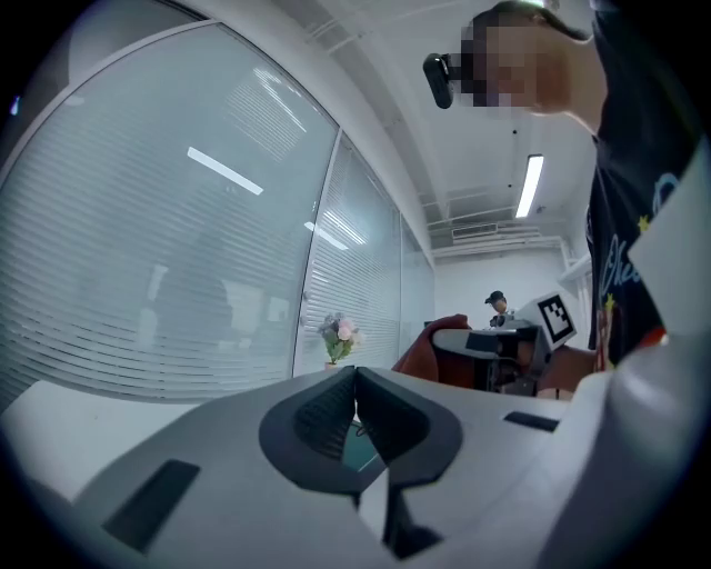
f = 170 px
Prompt: In this image, which is closer: the spot at pixel 292,183 or the spot at pixel 429,299? Return JSON.
Response: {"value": "spot at pixel 292,183"}

Prompt: i need the depth for the spot at pixel 396,152
(Unit: cm) Return JSON.
Response: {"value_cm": 205}

Prompt: Compute the depth difference, the spot at pixel 443,228 minus the spot at pixel 402,271. (Unit: cm) Return JSON.
Response: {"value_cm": 172}

Prompt: Tell me the distance from the camera to the spot at pixel 477,239. (Unit: cm) Return JSON.
Response: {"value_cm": 290}

Prompt: How far from the camera would you say the spot at pixel 460,195 is? (Unit: cm) Return JSON.
Response: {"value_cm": 261}

Prompt: Estimate how far the spot at pixel 460,195 lies from the spot at pixel 396,152 in the physical scene. (Unit: cm) Return JSON.
Response: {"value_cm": 150}

